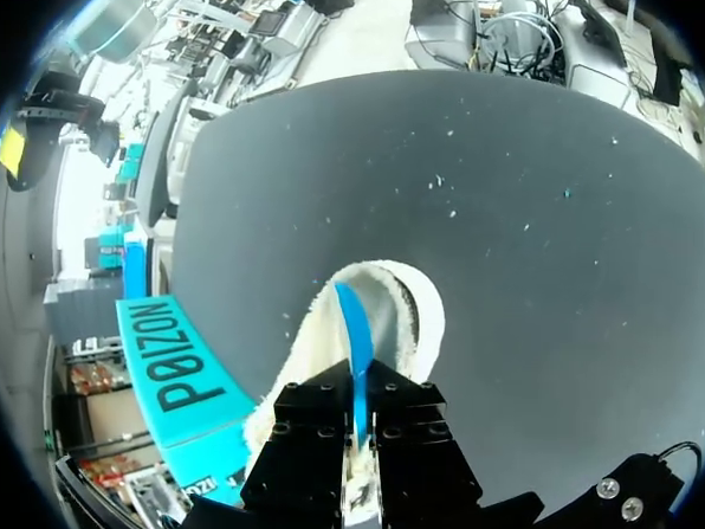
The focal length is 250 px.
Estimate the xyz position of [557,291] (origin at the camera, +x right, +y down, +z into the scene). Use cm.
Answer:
(12.2, 1.5, 11.2)

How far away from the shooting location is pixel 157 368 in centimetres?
26.3

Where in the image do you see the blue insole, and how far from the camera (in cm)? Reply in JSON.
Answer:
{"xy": [354, 339], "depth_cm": 10.5}

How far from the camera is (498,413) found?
0.417 feet

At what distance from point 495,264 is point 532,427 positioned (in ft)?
0.397

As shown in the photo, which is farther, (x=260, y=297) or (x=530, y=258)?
(x=260, y=297)

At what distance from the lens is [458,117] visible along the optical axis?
0.144 m

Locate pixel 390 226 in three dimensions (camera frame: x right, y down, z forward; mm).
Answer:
(27, -27, 176)

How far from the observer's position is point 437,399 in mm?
76

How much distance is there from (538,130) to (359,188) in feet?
0.469

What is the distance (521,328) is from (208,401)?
354 millimetres

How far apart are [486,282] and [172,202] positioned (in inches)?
48.19

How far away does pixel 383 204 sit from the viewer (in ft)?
0.585

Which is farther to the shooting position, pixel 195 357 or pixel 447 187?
pixel 195 357

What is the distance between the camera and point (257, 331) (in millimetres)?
269

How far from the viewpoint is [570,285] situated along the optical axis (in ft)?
0.349

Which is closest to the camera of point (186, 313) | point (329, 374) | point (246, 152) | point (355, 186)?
point (329, 374)

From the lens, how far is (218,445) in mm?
226
